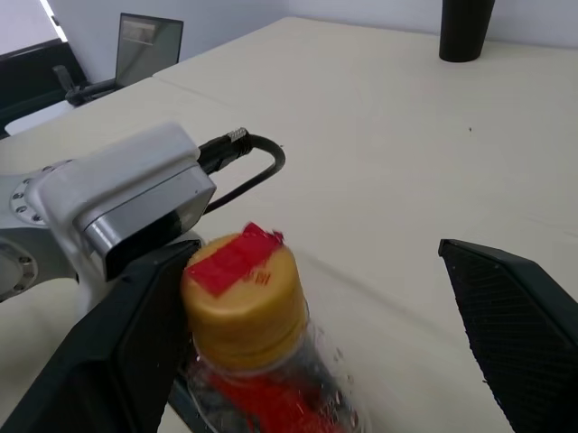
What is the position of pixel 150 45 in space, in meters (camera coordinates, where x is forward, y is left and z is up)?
(1.058, 0.405, 0.519)

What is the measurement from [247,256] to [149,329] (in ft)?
0.10

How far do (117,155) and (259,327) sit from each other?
0.236 feet

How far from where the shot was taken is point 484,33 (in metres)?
0.50

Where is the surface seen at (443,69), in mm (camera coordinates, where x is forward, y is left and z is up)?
(508, -230, 214)

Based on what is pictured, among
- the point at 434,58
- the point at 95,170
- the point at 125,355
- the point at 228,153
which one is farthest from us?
the point at 434,58

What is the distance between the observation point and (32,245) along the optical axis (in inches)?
7.10

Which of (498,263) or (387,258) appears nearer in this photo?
(498,263)

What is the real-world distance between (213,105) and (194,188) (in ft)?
1.56

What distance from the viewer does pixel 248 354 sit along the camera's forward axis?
8.7 centimetres

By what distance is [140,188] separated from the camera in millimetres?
113

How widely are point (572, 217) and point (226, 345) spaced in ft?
1.07

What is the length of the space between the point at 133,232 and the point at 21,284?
0.13 metres

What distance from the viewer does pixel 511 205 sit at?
1.013 feet

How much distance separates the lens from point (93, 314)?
0.07 metres

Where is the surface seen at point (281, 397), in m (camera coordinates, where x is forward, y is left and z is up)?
(0.101, 0.001, -0.051)

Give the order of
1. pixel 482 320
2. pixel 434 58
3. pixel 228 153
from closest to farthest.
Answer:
1. pixel 482 320
2. pixel 228 153
3. pixel 434 58

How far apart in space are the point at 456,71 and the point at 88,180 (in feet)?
1.75

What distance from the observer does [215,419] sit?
112 millimetres

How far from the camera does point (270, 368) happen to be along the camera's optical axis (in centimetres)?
9.2

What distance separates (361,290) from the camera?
0.871 feet

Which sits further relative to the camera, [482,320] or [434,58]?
[434,58]
